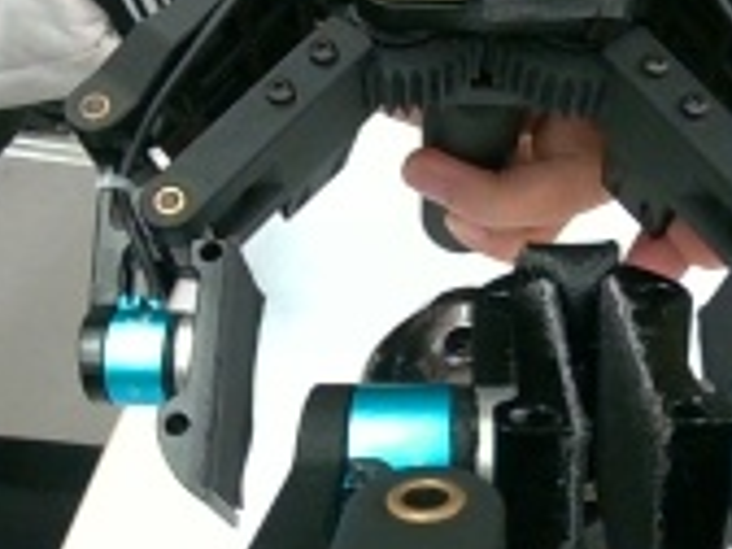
### camera to the spot at (x=80, y=224) distance pls
Report lengths in meters. Leave out the unit.
1.563

### the depth at the spot at (x=359, y=63), in meters? Leave out the unit.
0.173

### Find the depth of the spot at (x=385, y=246). Report lengths in meters. Leave out the unit.
0.431

### Depth of the spot at (x=298, y=63) from the viewer, in meters? Leave out the unit.
0.171

### How far does the spot at (x=376, y=289) lie from the point of view of this shot, in meters? Leave out the unit.
0.410

### How far from the camera would you say the spot at (x=620, y=389) is, in meters? Leave out the unit.
0.091

